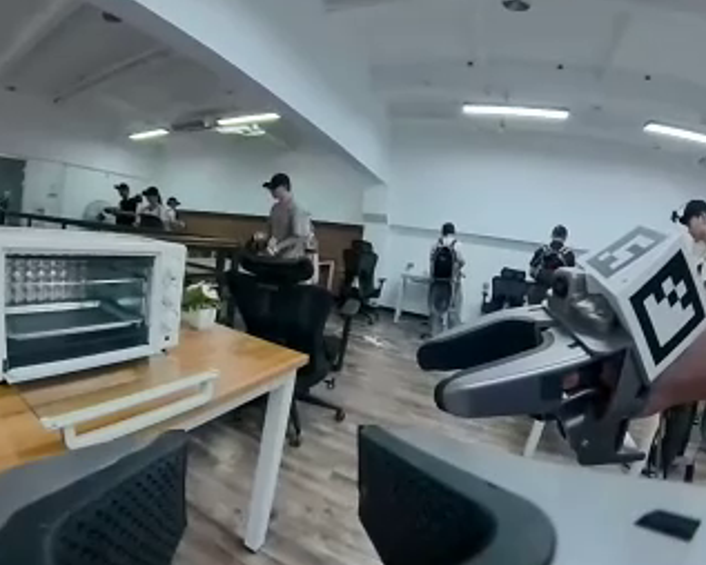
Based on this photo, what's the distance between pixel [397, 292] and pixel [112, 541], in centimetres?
Somewhere around 540.5 centimetres.
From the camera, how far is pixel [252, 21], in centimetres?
195.9 centimetres from the camera.
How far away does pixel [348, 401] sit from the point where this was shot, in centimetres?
About 235.9 centimetres.
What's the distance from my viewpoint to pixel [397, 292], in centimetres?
540.4 centimetres or so.
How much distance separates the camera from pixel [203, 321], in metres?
It's about 0.987 metres away.
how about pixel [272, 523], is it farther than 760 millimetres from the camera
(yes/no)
Yes
